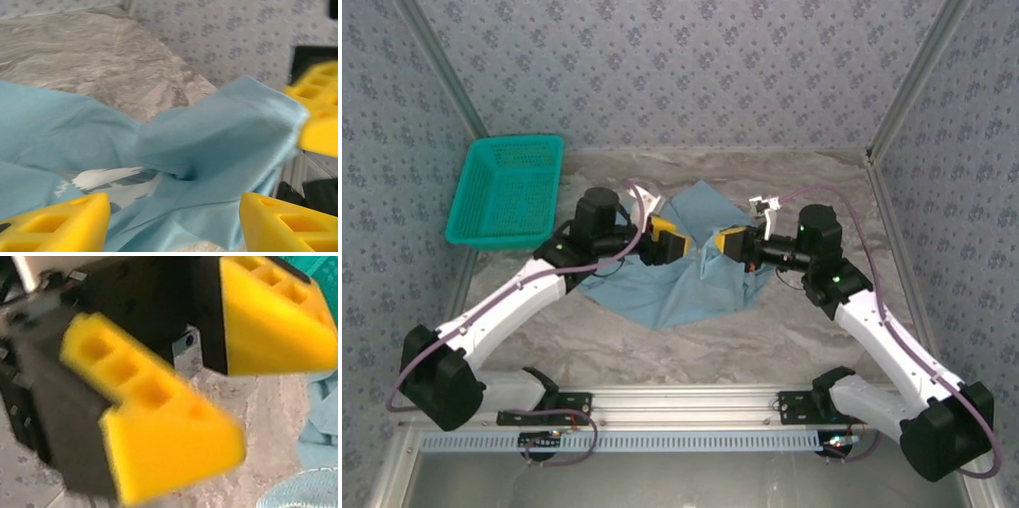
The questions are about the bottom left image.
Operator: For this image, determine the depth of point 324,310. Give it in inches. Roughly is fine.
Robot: 7 inches
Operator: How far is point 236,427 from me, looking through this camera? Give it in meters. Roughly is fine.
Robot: 0.14 meters
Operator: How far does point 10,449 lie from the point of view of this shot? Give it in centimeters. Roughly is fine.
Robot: 80 centimeters
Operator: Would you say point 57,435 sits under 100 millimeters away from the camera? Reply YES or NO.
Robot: NO
